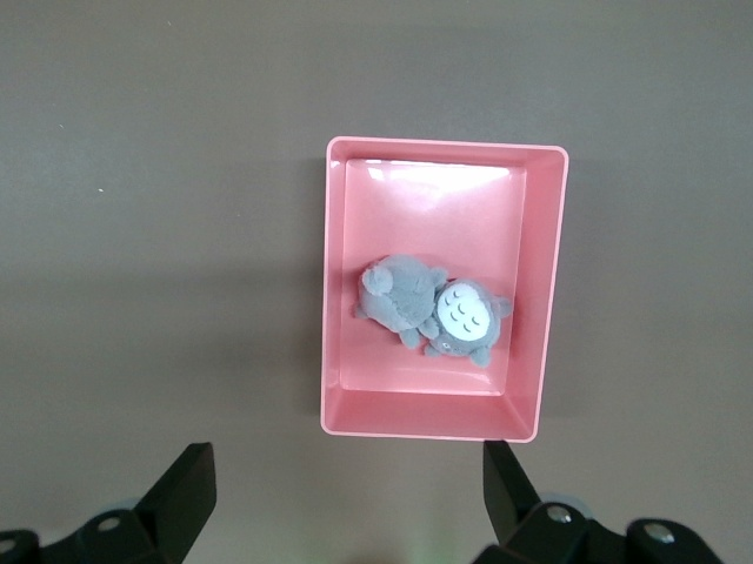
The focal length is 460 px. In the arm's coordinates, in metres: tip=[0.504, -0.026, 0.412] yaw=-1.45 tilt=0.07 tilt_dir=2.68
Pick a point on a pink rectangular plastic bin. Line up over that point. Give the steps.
Pink rectangular plastic bin: at (474, 208)
Spot straight below the gripper: (377, 288)
Error right in the image ≈ 0.117 m
Error up in the image ≈ 0.082 m
Image right, in the arm's axes = (cos(yaw), sin(yaw)) = (cos(-1.45), sin(-1.45)) = (0.121, -0.993)
Image up, in the arm's axes = (-sin(yaw), cos(yaw)) = (0.993, 0.121)
Move = error right × image right + error up × image up = 0.117 × (0.121, -0.993) + 0.082 × (0.993, 0.121) = (0.096, -0.106) m
Goal = tip + move = (0.504, -0.026) + (0.096, -0.106) = (0.600, -0.132) m
Length of the move = √(0.096² + (-0.106)²) = 0.143 m
Lined up before moving (within 0.02 m)? 0.143 ≥ 0.02, so no
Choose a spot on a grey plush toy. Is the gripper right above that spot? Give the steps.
Grey plush toy: at (398, 287)
Spot straight below the gripper: (377, 288)
Error right in the image ≈ 0.023 m
Error up in the image ≈ -0.003 m
Image right, in the arm's axes = (cos(yaw), sin(yaw)) = (cos(-1.45), sin(-1.45)) = (0.121, -0.993)
Image up, in the arm's axes = (-sin(yaw), cos(yaw)) = (0.993, 0.121)
Move = error right × image right + error up × image up = 0.023 × (0.121, -0.993) + (-0.003) × (0.993, 0.121) = (0.000, -0.023) m
Goal = tip + move = (0.504, -0.026) + (0.000, -0.023) = (0.504, -0.049) m
Length of the move = √(0.000² + (-0.023)²) = 0.023 m
Lined up (within 0.02 m)? 0.023 ≥ 0.02, so no
